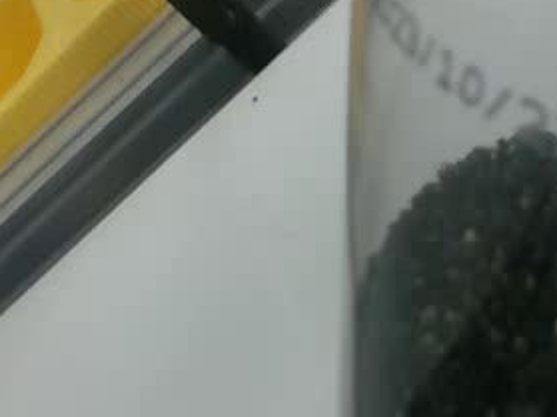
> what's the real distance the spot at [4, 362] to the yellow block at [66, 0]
They're about 23.5 cm apart.
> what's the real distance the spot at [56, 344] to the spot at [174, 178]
They're about 8.8 cm apart.
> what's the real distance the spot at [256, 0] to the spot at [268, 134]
They're about 14.9 cm apart.
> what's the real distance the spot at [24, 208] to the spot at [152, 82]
They're about 9.6 cm apart.
